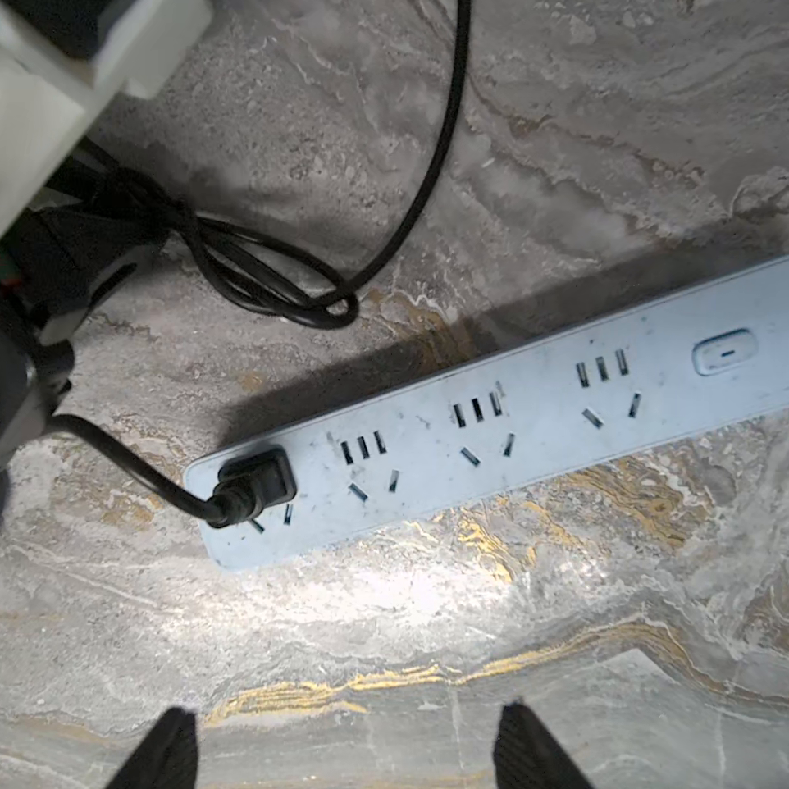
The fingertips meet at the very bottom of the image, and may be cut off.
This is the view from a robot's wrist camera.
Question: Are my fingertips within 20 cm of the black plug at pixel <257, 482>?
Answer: Yes.

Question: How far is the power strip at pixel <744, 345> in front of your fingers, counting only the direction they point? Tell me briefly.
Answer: Close to 10.5 cm.

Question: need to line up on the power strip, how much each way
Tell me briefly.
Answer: Jog 12.3 cm to the right and 3.1 cm up.

